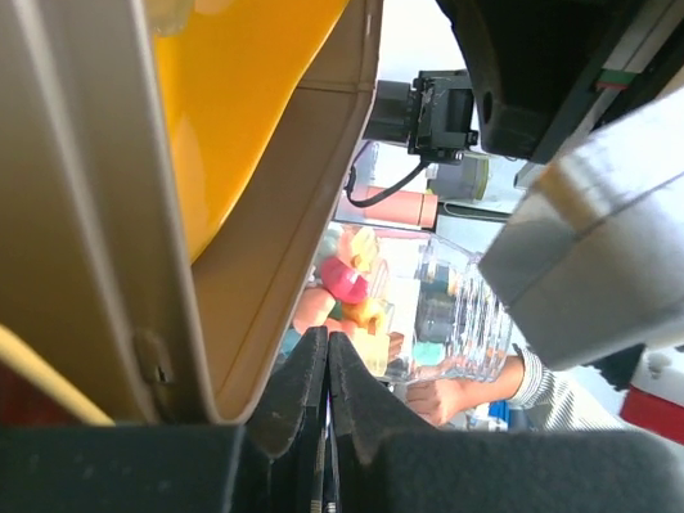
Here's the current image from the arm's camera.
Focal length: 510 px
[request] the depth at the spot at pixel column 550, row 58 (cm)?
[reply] The camera is 12.2 cm from the spot at pixel column 550, row 58.
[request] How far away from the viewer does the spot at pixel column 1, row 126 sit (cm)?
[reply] It's about 4.8 cm away.
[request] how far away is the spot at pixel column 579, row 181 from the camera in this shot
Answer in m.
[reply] That's 0.065 m.
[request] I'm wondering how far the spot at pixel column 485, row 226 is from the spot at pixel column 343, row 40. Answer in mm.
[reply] About 3082 mm.
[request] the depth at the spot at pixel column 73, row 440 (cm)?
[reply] Around 3.2 cm.
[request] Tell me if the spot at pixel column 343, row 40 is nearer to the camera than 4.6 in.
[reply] No
